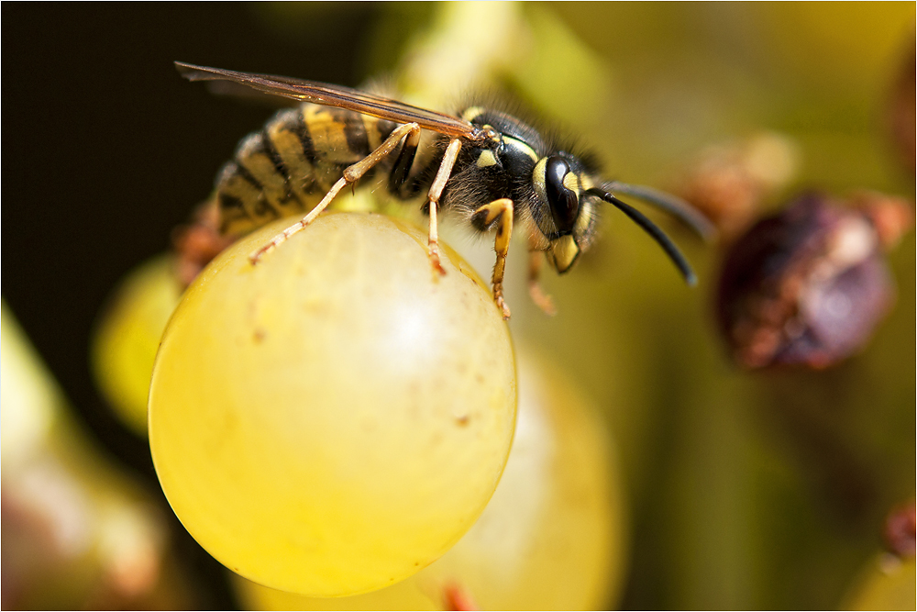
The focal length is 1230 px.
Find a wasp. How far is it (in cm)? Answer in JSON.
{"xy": [410, 164], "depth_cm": 4.1}
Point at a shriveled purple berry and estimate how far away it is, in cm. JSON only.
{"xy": [805, 286], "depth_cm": 4.2}
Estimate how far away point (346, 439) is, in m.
0.03
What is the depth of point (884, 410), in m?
0.04
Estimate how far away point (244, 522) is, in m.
0.03
